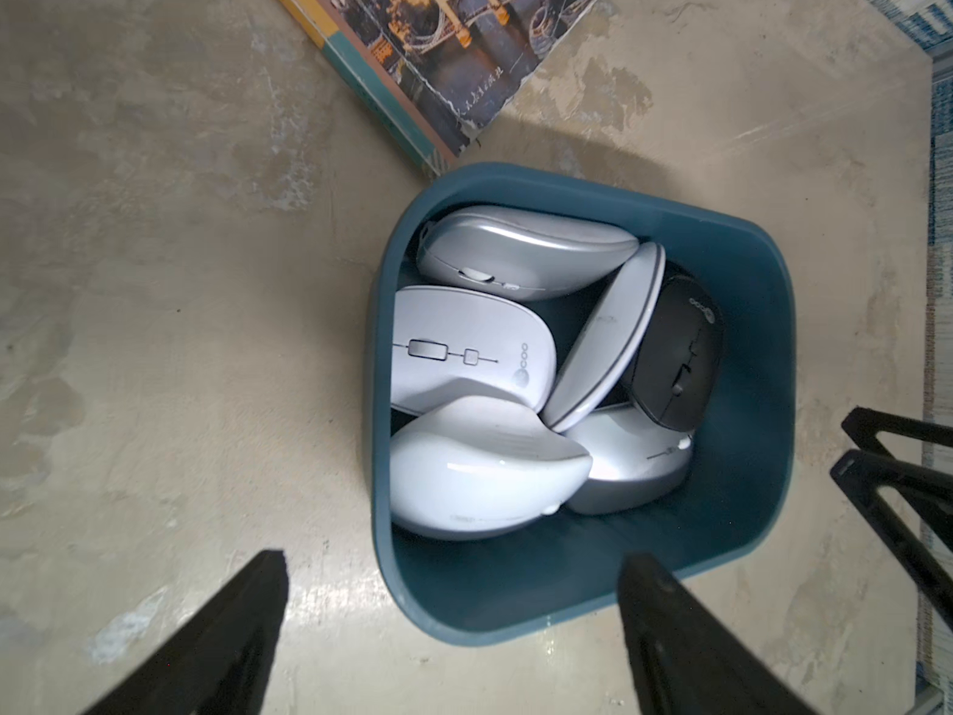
how far from the black mouse located at x=669, y=375 are the gripper tips right now
Measure in cm. About 17.9 cm.
Tell me whether the hand should shift up or down, as the wrist camera sees it, to point at the storage box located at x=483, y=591. Down.
How far should the end effector advance along its axis to be level with the storage box (cm)? About 4.1 cm.
So if I just push forward from here, do I pass within 2 cm of the on-edge white mouse located at x=487, y=472? Write 1 for yes and 0 for no. 0
I need the approach-axis distance from the fingertips to the on-edge white mouse located at x=487, y=472. Measure in cm. About 5.8 cm.
how much to nudge the hand left or right for the storage box
Measure in cm. Right 1.0 cm.
